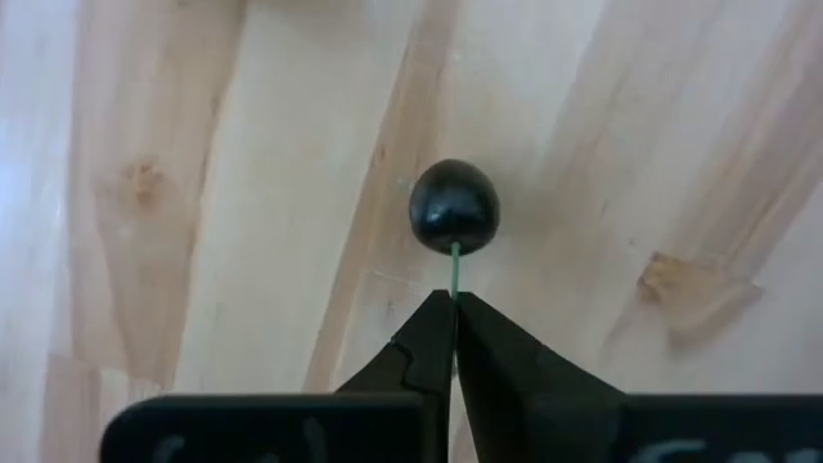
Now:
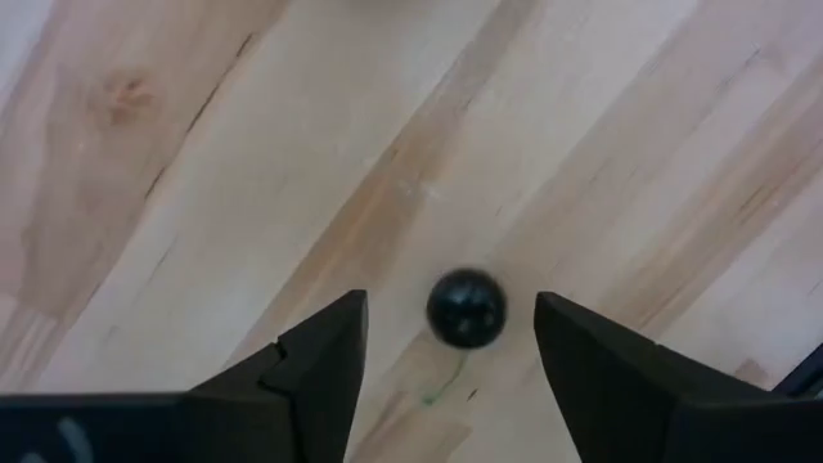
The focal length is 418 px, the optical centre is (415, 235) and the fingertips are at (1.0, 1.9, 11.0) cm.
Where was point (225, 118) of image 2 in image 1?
[225, 172]
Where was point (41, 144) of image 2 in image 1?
[99, 241]
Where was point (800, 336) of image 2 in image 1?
out of view
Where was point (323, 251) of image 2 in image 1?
[350, 265]
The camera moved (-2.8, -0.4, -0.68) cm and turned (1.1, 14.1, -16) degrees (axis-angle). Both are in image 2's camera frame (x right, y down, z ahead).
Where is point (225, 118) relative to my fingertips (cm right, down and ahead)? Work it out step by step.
Match in image 1: (225, 172)
Lens distortion: small
With the camera's turn undone = (225, 172) rotated by (-1.1, -14.1, 16) degrees = (114, 98)
Disparity in x = 114 − 225 = -111 px
Pixels from centre = 114 − 415 = -301 px
Depth = (focal length × move right − pixels from centre × move ahead) ÷ disparity = (418 × (-2.8) − (-301) × (-0.68)) ÷ (-111) = (-1170.4 − 204.68) ÷ (-111) = -1375.08 ÷ (-111) = 12.4 cm
Right of the camera = (x − centre x) × depth ÷ focal length = (225 − 415) × 12.4 ÷ 418 = -5.6 cm
Down from the camera = (y − centre y) × depth ÷ focal length = (118 − 235) × 12.4 ÷ 418 = -3.5 cm
From the fingertips = (right, down, depth) − fingertips = (-5.6, -3.5, 12.4) − (1.0, 1.9, 11.0) = (-6.6, -5.4, 1.4) cm
If I closed now, would that point be between the fingertips? no
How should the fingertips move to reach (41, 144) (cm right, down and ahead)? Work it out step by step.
Match in image 1: (99, 241)
Lens distortion: small
With the camera's turn undone = (99, 241) rotated by (-1.1, -14.1, 16) degrees = (-89, 124)
Disparity in x = -89 − 41 = -130 px
Pixels from centre = -89 − 415 = -504 px
Depth = (focal length × move right − pixels from centre × move ahead) ÷ disparity = (418 × (-2.8) − (-504) × (-0.68)) ÷ (-130) = (-1170.4 − 342.72) ÷ (-130) = -1513.12 ÷ (-130) = 11.6 cm
Right of the camera = (x − centre x) × depth ÷ focal length = (41 − 415) × 11.6 ÷ 418 = -10.4 cm
Down from the camera = (y − centre y) × depth ÷ focal length = (144 − 235) × 11.6 ÷ 418 = -2.5 cm
From the fingertips = (right, down, depth) − fingertips = (-10.4, -2.5, 11.6) − (1.0, 1.9, 11.0) = (-11.4, -4.4, 0.6) cm
If I closed now, would that point be between the fingertips? no
